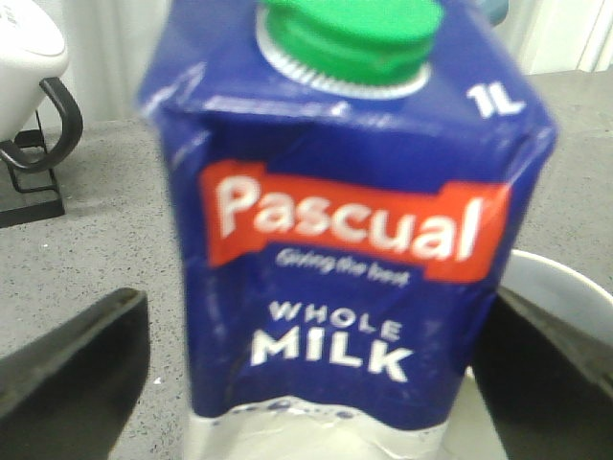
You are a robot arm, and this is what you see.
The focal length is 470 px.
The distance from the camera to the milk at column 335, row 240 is 0.090m.
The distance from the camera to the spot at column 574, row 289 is 0.198m.
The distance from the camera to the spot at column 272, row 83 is 0.081m.
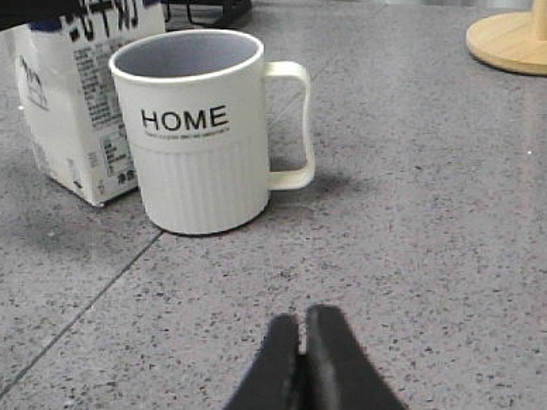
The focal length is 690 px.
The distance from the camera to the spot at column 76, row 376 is 0.312m.
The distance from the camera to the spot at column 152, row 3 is 0.396m.
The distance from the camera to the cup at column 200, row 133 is 0.359m.
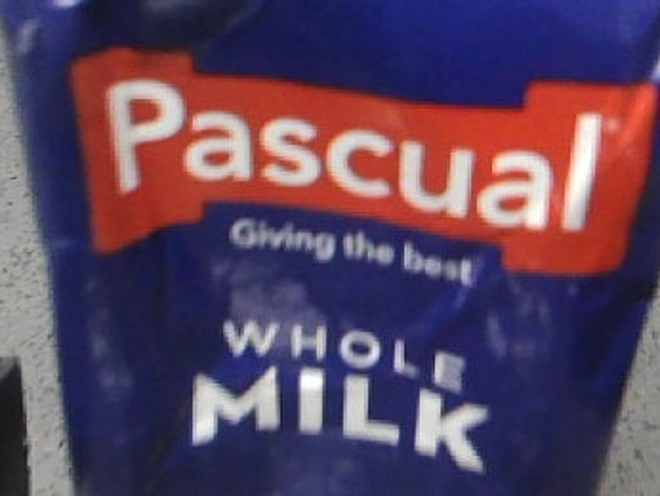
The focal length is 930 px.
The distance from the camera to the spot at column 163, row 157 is 0.092m.
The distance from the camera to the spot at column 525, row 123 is 0.087m.
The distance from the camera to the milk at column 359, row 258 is 0.099m.
